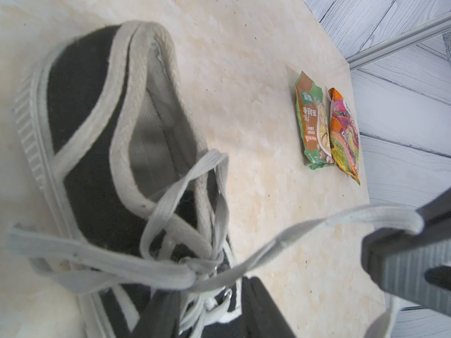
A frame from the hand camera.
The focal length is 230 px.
### What's the remaining forward stroke to the green packet at pixel column 311, row 108? Give it in m.
0.313 m in the pointing direction.

### What planar move lines the claw up with the shoe at pixel column 130, row 176, no forward motion? Give it in m.
Shift 0.029 m left and 0.038 m up.

### How far is the shoe at pixel column 130, row 176 in front of your fingers, counting only the direction they point? Give it in m.
Approx. 0.016 m.

### how much left or right till im lined up with the green packet at pixel column 311, row 108
Give it in m.
About 0.177 m right.

